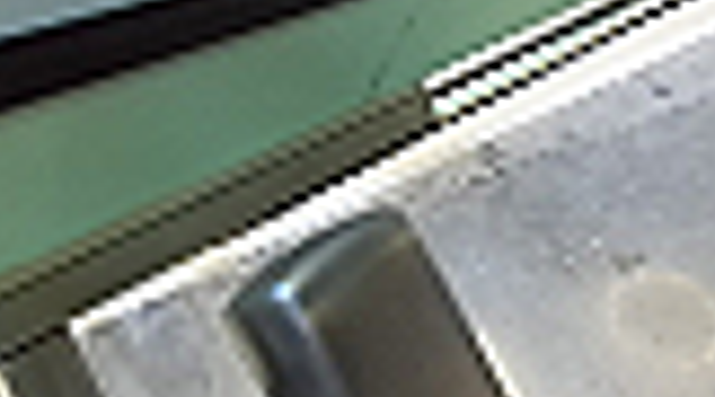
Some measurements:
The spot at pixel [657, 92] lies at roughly 116.4 centimetres from the camera.
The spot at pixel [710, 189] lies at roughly 117.1 centimetres from the camera.
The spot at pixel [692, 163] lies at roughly 117.4 centimetres from the camera.
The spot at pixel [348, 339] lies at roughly 14.3 centimetres from the camera.
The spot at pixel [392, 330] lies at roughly 14.8 centimetres from the camera.
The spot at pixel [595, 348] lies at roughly 145.0 centimetres from the camera.
